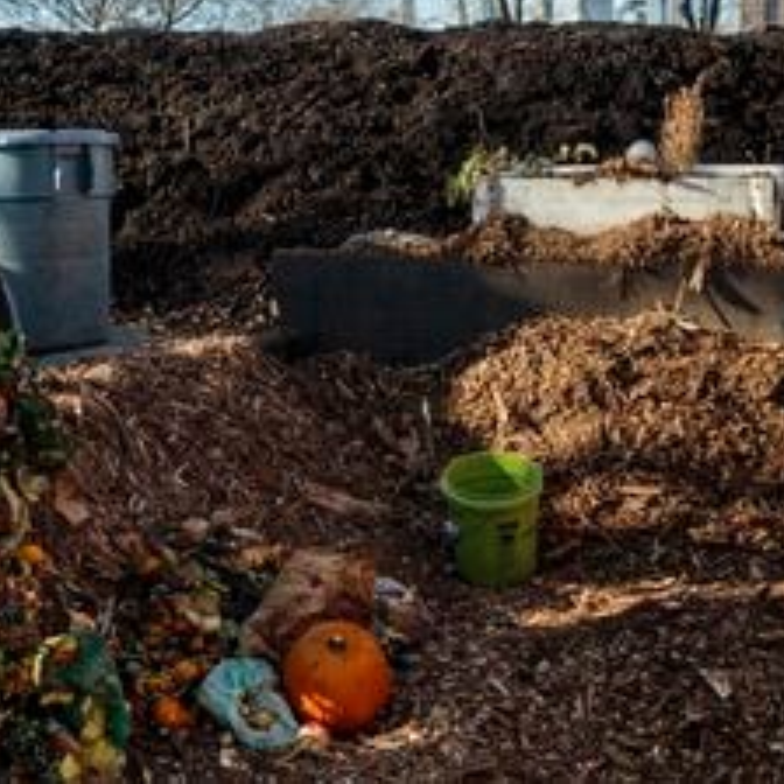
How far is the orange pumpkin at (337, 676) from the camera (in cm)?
384.8
